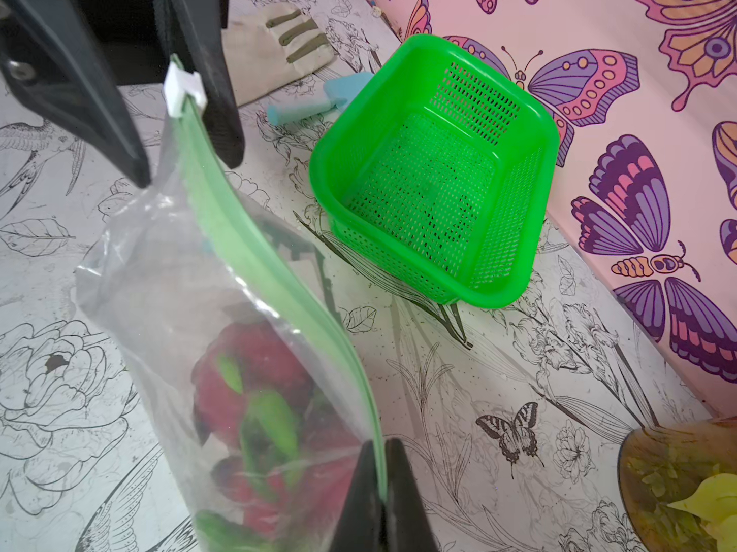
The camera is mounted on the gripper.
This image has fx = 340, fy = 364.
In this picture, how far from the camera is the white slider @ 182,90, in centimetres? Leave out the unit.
11.1
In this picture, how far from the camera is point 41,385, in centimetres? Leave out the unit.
30.0
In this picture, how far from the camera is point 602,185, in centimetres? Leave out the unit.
51.4
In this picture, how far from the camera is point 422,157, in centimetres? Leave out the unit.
53.4
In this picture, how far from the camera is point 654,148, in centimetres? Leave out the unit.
44.7
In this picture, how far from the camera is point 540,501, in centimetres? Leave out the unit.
37.6
